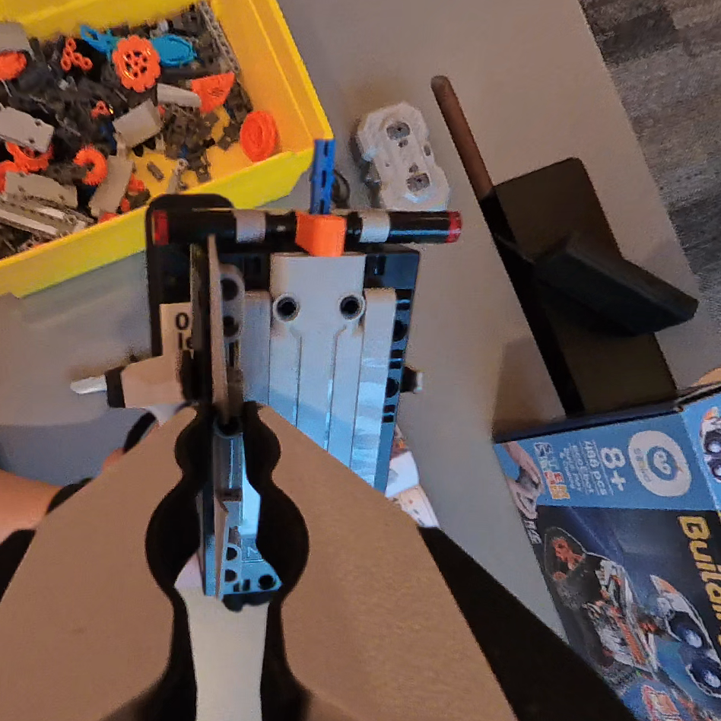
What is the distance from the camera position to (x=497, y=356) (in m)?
0.62

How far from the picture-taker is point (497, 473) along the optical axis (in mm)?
595

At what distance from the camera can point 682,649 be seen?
0.44 m

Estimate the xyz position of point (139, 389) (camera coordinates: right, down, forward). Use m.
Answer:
(-0.073, 0.011, 0.191)

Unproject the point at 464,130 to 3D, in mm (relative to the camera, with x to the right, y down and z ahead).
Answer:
(85, -206, 663)

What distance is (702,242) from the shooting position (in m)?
1.64

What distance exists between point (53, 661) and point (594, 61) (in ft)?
2.52

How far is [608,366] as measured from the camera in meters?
0.65

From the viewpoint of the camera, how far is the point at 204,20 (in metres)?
0.59

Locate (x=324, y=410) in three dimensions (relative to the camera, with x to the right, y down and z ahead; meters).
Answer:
(-0.011, 0.015, 0.165)

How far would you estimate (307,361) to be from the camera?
161 mm

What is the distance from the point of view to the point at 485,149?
2.187 feet

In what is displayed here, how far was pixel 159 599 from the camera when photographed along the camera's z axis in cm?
7.4
